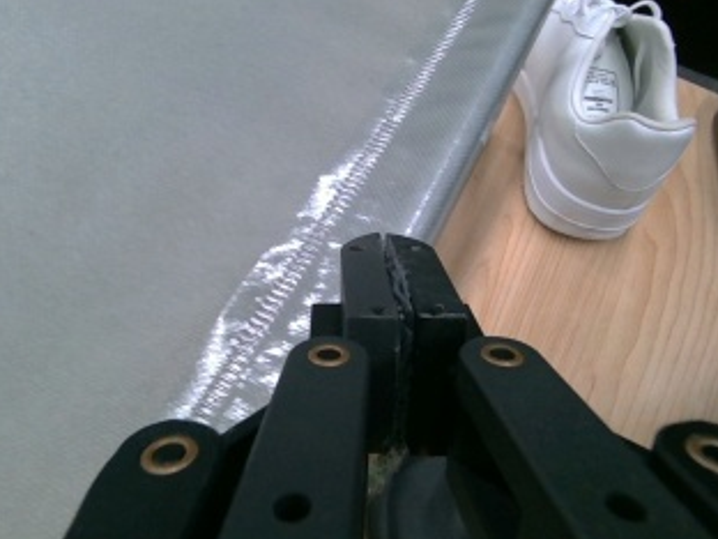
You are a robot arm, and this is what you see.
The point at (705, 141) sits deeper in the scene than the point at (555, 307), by 9.8 cm.
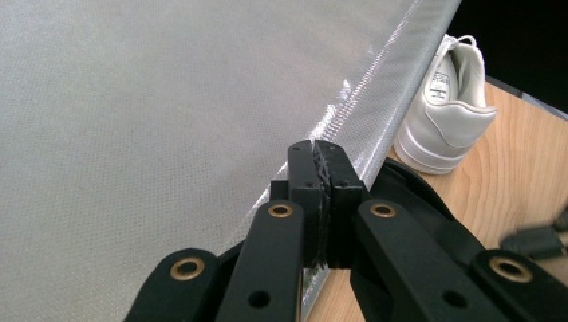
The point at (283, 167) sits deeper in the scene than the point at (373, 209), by 3.3 cm.
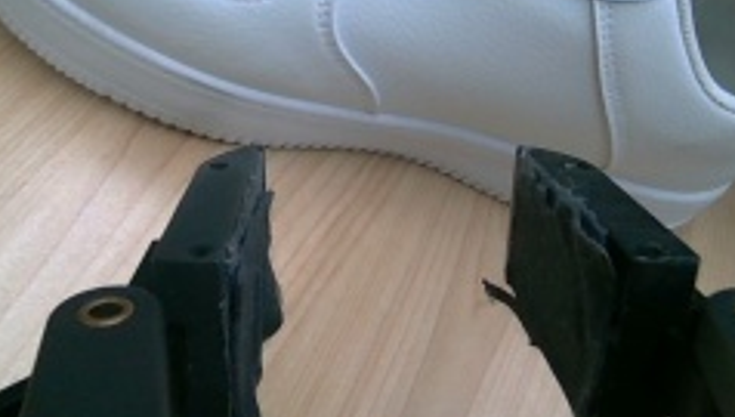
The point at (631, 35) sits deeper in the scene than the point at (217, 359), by 10.5 cm.
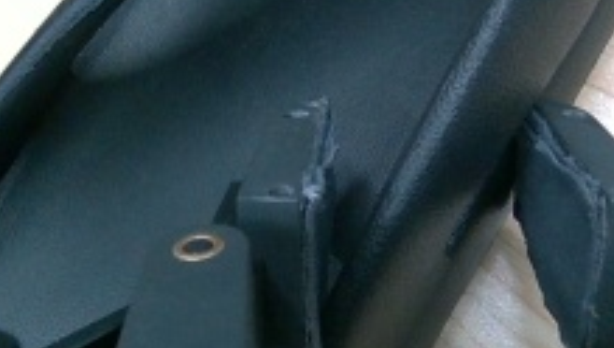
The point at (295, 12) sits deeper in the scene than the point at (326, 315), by 7.9 cm.
